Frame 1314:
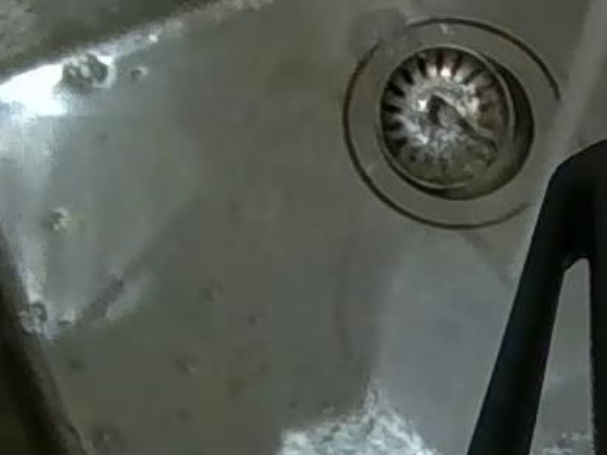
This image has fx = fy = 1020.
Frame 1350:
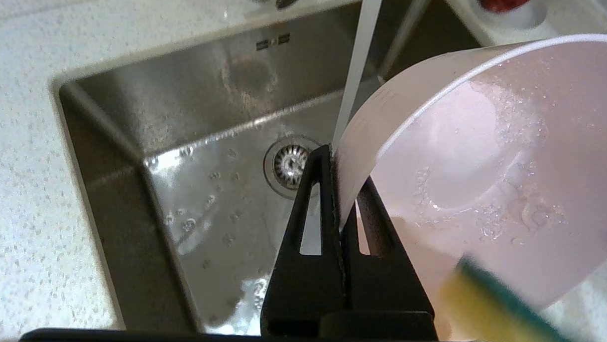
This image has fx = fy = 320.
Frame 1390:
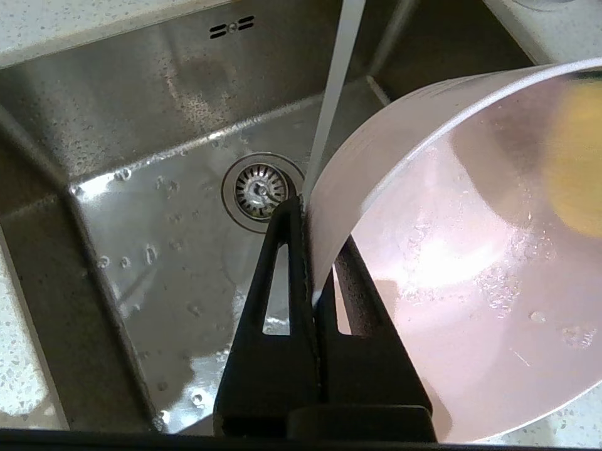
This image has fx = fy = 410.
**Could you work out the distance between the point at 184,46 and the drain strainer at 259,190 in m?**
~0.211 meters

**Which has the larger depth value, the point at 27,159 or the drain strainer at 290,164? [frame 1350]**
The drain strainer at 290,164

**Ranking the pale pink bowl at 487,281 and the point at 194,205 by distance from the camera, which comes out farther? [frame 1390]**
The point at 194,205

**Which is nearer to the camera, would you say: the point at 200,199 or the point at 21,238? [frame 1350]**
The point at 21,238

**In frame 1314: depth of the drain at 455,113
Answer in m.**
~0.543 meters

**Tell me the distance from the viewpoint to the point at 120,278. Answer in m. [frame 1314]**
~0.533 meters

